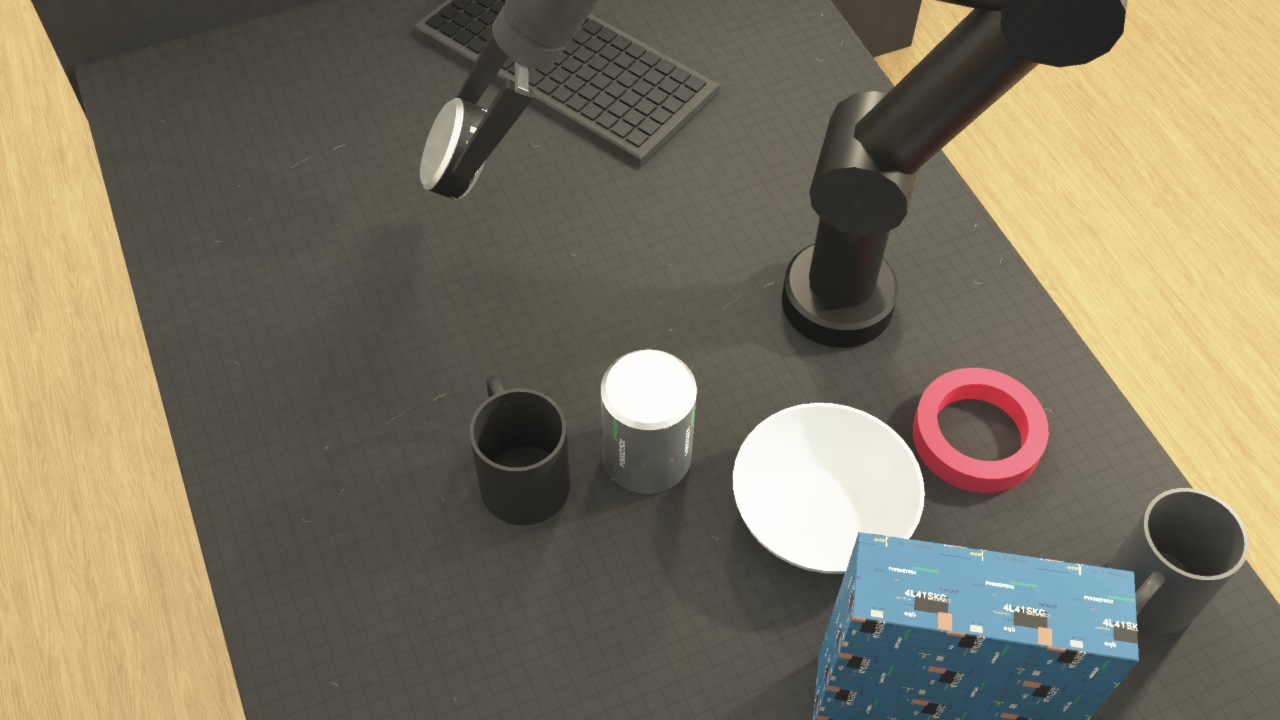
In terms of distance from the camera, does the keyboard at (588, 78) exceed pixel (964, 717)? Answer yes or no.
Yes.
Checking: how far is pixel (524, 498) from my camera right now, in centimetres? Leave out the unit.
103.8
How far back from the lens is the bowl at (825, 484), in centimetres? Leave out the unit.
109.5
